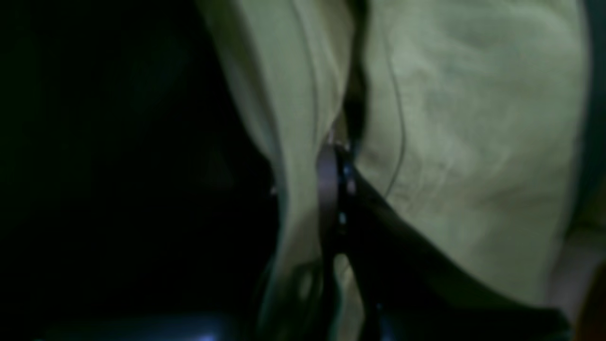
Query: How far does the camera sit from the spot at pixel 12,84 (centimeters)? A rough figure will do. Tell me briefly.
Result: Approximately 8 cm.
